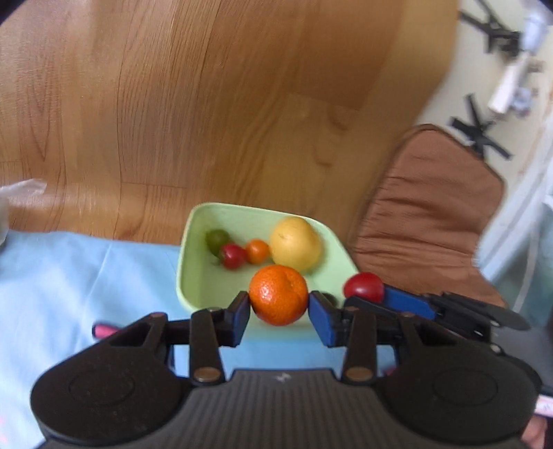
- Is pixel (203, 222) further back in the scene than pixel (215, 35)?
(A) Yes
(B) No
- A
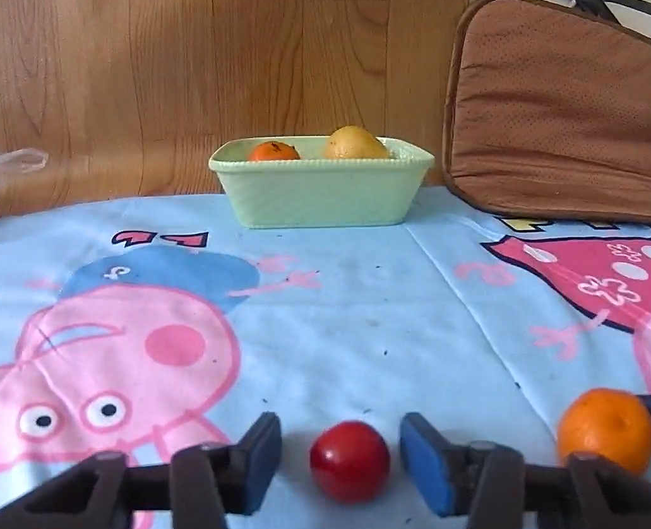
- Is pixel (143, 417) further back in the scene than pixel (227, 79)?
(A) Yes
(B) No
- B
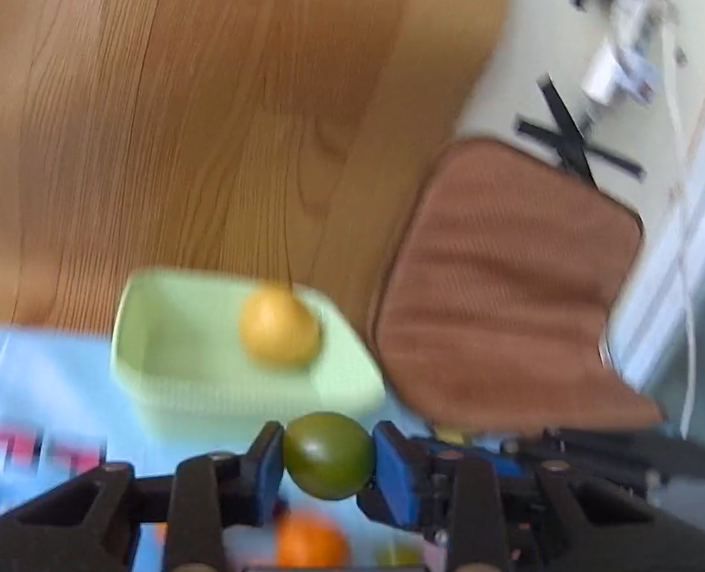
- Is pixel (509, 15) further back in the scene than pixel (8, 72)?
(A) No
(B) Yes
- B
